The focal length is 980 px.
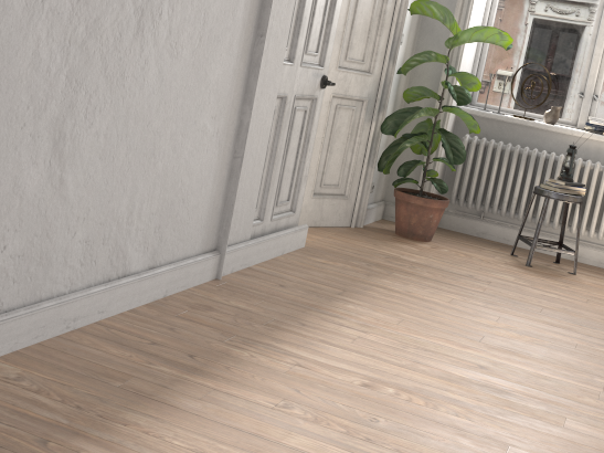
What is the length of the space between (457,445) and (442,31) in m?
4.54

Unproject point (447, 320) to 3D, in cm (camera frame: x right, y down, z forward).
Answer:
(70, 45, 480)

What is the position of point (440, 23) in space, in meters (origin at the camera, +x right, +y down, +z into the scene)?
(1.02, -1.50, 7.19)

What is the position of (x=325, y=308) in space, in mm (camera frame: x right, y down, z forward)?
(106, 377, 4569)

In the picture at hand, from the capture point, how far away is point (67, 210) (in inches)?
133

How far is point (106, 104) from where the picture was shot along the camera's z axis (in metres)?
3.44

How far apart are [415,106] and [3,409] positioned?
14.8 feet

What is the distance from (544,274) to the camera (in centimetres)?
653

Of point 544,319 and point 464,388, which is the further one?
point 544,319

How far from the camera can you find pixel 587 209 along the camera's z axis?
7067mm

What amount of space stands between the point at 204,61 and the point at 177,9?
14.7 inches

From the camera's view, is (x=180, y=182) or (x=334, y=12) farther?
(x=334, y=12)

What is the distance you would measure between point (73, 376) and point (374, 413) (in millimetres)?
1010

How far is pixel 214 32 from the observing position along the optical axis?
4101mm

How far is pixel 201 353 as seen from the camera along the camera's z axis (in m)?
3.61

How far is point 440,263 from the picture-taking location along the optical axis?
6.19m

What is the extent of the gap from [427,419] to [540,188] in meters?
3.64

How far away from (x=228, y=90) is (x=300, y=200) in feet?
4.91

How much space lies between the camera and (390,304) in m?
4.90

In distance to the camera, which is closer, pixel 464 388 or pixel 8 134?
pixel 8 134

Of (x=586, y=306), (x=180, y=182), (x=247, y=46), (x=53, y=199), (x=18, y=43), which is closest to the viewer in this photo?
(x=18, y=43)

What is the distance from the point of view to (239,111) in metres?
4.54

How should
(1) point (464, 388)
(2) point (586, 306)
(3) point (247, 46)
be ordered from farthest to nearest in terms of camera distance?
1. (2) point (586, 306)
2. (3) point (247, 46)
3. (1) point (464, 388)
